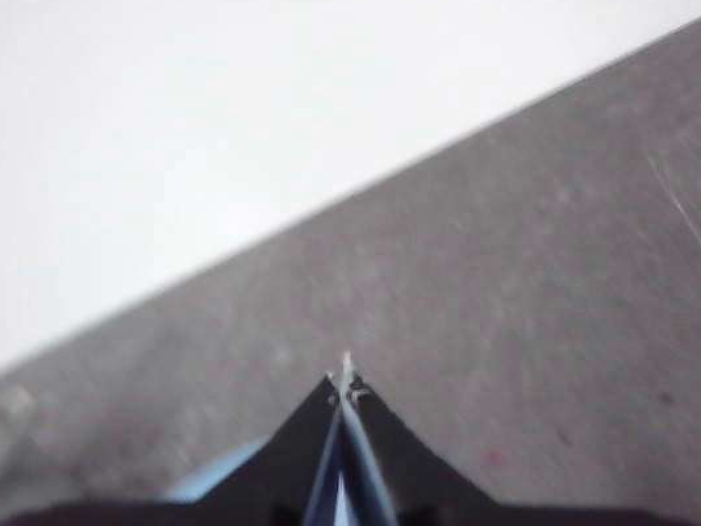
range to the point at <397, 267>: 551 millimetres.
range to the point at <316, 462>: 88 millimetres.
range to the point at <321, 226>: 753 millimetres.
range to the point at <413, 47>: 730 millimetres.
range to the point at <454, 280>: 481 millimetres.
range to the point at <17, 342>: 920 millimetres.
